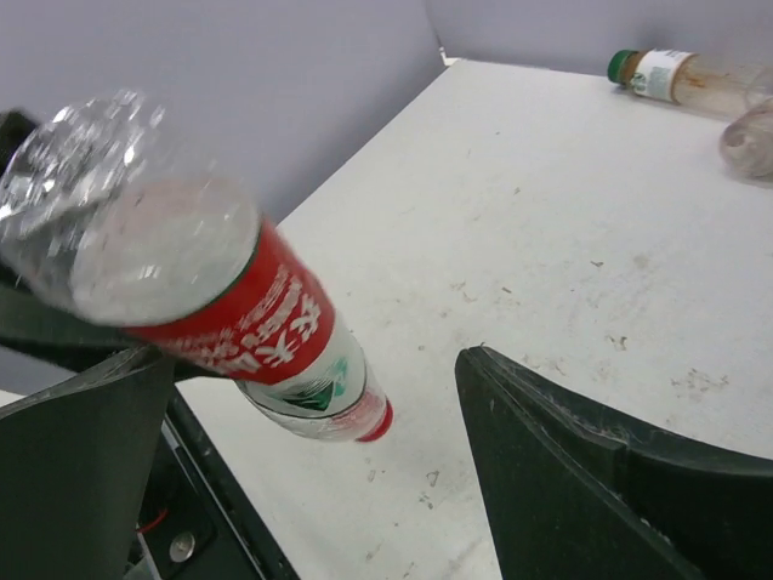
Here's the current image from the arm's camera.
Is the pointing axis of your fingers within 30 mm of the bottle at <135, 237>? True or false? false
